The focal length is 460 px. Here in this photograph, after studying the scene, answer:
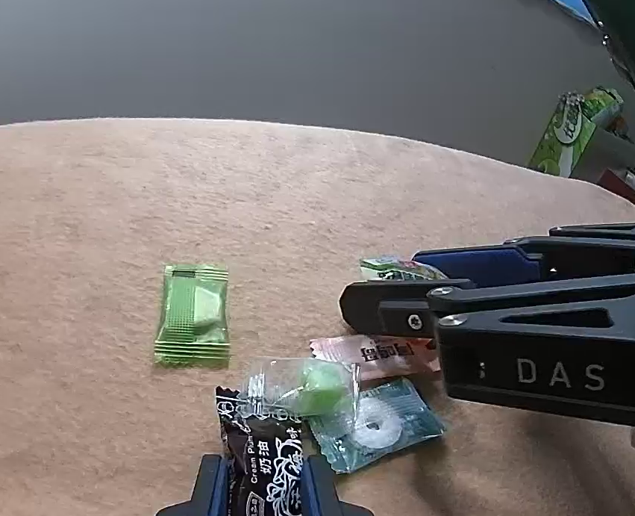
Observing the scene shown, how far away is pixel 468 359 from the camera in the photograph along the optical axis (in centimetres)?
9.4

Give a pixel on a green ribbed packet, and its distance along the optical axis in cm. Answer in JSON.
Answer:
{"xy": [192, 314], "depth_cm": 15.2}

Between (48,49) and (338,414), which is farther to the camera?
(48,49)

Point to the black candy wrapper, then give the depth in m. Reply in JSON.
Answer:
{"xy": [266, 489], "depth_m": 0.109}

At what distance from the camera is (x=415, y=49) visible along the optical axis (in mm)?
704

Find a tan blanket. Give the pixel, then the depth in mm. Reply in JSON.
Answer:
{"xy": [36, 272], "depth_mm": 155}

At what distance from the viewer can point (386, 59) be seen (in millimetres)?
704

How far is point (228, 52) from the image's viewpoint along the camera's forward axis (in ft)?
2.09

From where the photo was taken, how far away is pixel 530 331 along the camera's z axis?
84mm

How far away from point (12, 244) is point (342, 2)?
626 millimetres

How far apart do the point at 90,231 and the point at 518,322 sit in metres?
0.17

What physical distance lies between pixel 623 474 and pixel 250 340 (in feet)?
0.55

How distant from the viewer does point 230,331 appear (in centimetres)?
15.7

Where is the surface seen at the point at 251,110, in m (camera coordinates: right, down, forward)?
(-0.099, -0.239, 0.710)

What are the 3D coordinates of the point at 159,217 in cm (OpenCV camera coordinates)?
(-6.9, -2.0, 19.6)

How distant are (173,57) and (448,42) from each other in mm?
441

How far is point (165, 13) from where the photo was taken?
57.1 cm

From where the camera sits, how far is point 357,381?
15.0cm

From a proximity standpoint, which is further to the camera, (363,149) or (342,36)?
(342,36)

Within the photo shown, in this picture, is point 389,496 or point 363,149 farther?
point 363,149
